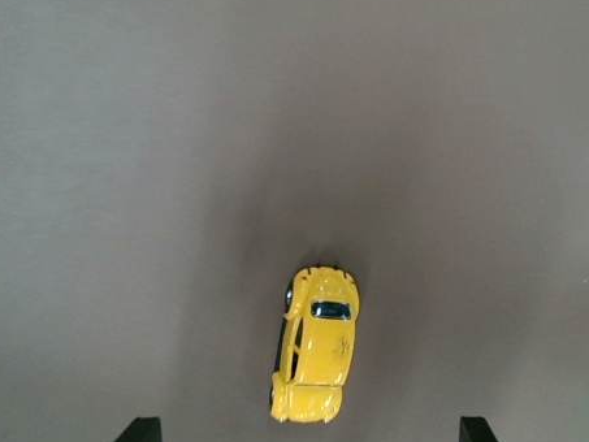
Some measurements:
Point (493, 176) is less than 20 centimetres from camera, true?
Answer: No.
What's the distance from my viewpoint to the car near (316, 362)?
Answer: 30.1 centimetres.
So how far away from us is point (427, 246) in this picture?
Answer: 34.4 centimetres.
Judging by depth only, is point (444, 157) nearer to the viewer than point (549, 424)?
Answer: Yes.
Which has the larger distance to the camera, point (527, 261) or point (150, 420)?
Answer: Point (527, 261).
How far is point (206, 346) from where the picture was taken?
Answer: 32.1 centimetres.
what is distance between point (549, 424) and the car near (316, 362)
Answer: 24.1 centimetres.
